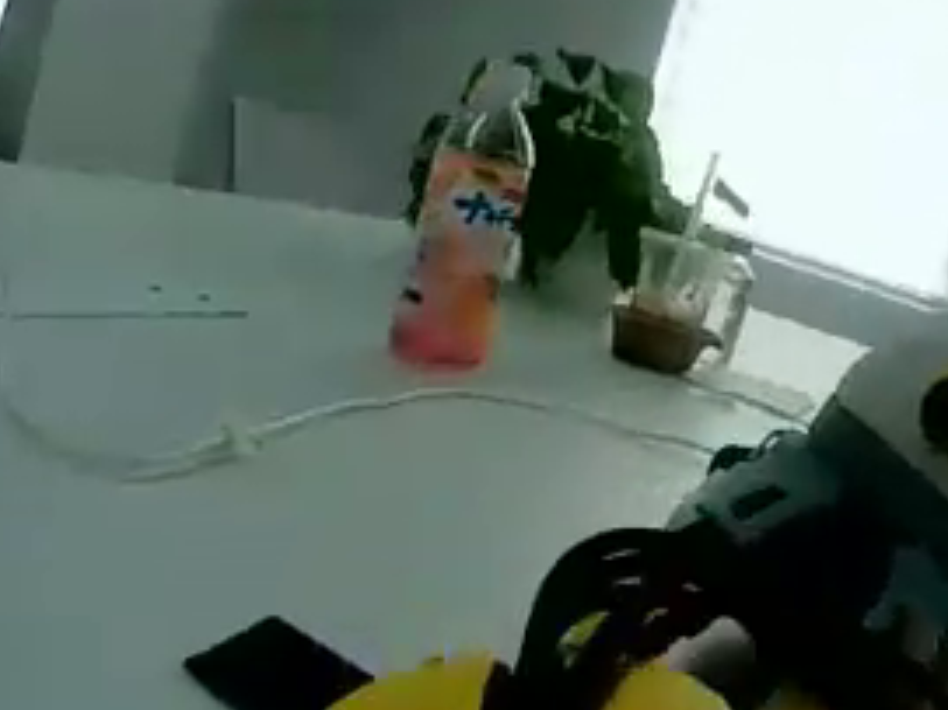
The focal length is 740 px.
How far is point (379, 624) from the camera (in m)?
0.196
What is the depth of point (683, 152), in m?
2.446
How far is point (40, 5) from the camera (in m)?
2.067
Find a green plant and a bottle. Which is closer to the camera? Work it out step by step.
Green plant: pixel (596, 159), depth ≈ 83.2 cm
Bottle: pixel (480, 166), depth ≈ 44.5 cm
Comparison: 44.5 < 83.2
Closer: bottle
